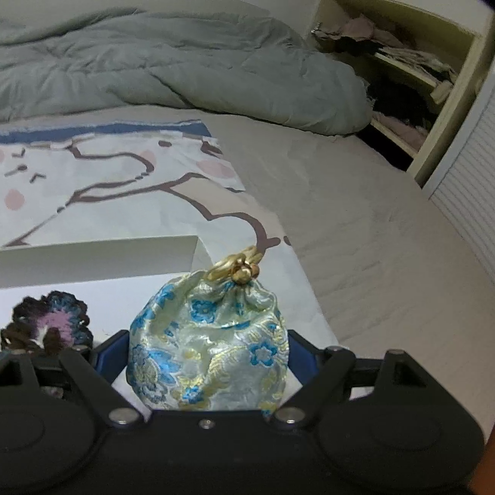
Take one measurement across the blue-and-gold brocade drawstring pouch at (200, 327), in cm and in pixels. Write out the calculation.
Physical size: about 7.0 cm
Endpoints: (131, 325), (286, 331)
Size in the image = sqrt((286 - 131)^2 + (331 - 325)^2) = 155 px
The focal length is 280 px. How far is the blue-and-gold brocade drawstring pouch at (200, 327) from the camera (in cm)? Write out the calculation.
Depth = focal length * physical size / size in the image = 280 * 7.0 / 155 = 12.6 cm
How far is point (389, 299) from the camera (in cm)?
36.3
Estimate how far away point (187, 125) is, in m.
0.55
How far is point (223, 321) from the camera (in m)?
0.12
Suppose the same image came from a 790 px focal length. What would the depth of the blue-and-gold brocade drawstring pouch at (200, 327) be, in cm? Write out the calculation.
Depth = focal length * physical size / size in the image = 790 * 7.0 / 155 = 35.7 cm
